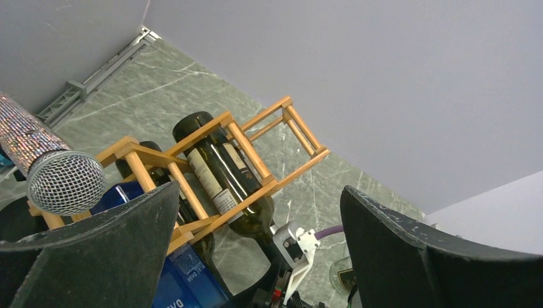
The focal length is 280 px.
Q: If one arm comes in from the left edge of the photo and another from the right, which arm is nearer to the light wooden wine rack at pixel column 152, row 160, left or right?
A: left
Q: Would the light wooden wine rack at pixel column 152, row 160 get closer to the centre if the camera's view shifted right?
A: no
